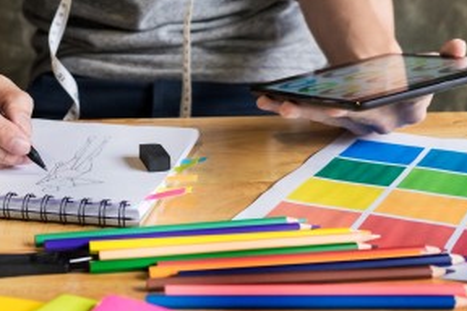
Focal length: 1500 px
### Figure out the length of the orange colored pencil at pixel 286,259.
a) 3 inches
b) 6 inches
b)

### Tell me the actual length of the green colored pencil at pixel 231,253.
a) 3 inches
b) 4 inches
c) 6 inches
c)

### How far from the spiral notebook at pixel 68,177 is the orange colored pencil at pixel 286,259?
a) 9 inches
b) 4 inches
a)

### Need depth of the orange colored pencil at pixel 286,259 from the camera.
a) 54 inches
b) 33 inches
b)

